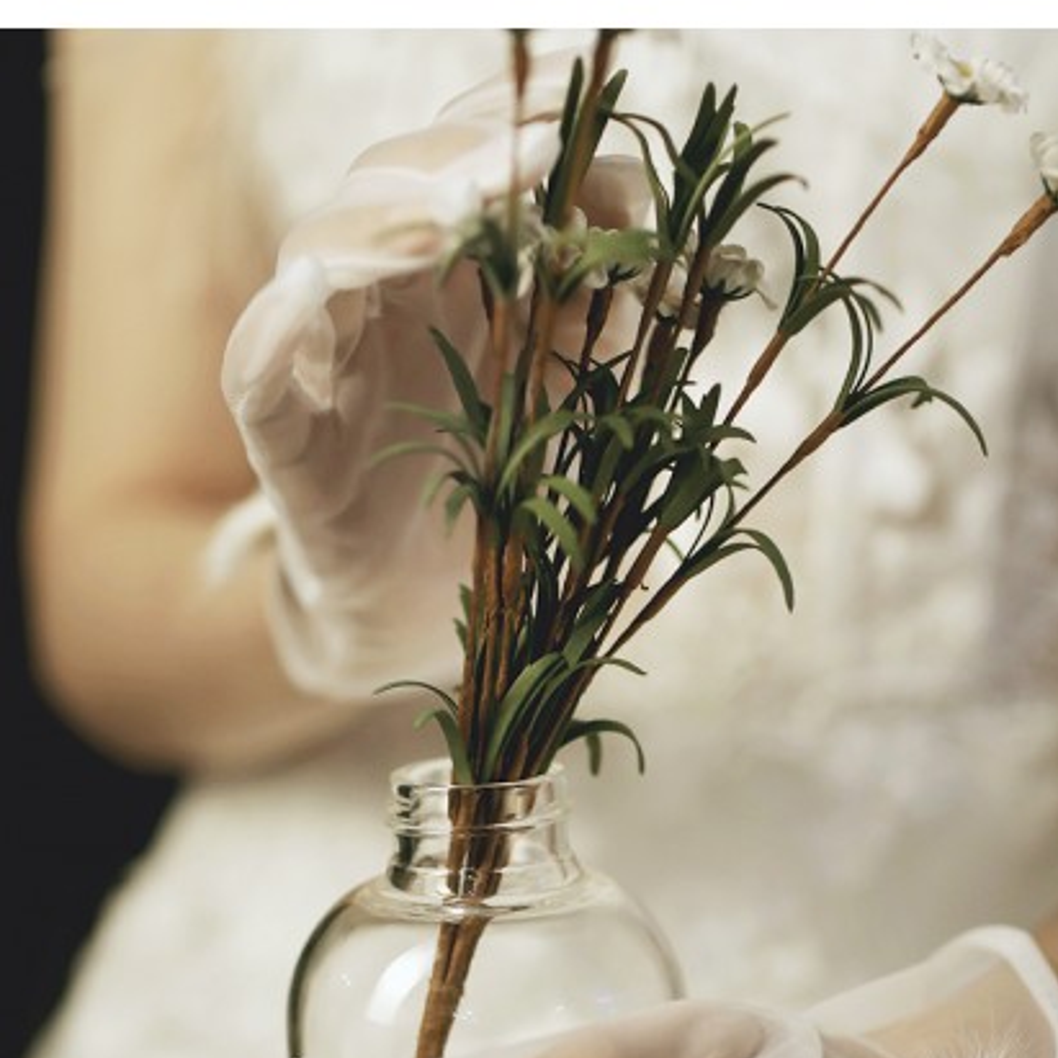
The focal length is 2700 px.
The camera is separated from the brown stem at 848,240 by 51.5 cm.
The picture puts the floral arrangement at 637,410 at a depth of 50.7 cm.
